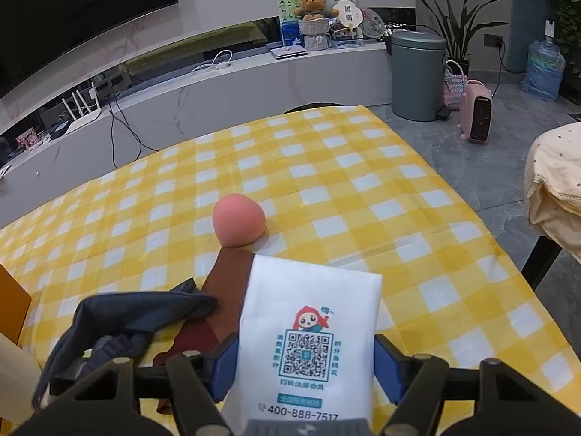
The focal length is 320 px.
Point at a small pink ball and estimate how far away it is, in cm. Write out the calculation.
Pixel: (238, 216)
Endpoints: (213, 224), (264, 214)
Size in the image = sqrt((264 - 213)**2 + (224 - 214)**2) = 52 px
True size ~ 4.9 cm
Distance from the camera = focal length * true size / size in the image = 320 * 4.9 / 52 = 30.2 cm
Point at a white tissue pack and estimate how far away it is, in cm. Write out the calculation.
Pixel: (307, 323)
Endpoints: (239, 343), (372, 365)
Size in the image = sqrt((372 - 239)**2 + (365 - 343)**2) = 135 px
True size ~ 5.0 cm
Distance from the camera = focal length * true size / size in the image = 320 * 5.0 / 135 = 11.9 cm
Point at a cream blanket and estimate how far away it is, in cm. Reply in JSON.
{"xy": [566, 200], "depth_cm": 27.6}
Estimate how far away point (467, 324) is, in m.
0.22
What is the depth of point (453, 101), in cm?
123.8
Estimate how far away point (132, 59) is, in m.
1.15
